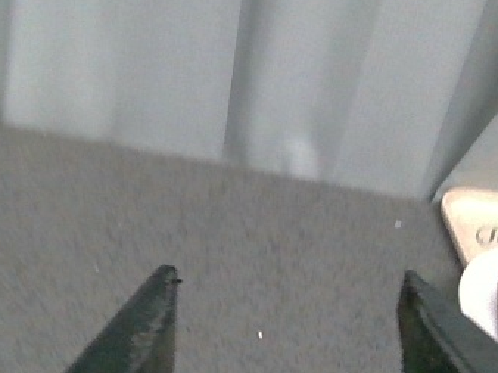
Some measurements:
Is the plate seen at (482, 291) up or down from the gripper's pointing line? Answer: down
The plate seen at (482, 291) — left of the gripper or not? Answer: no
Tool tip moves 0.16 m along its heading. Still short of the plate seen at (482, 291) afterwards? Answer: yes
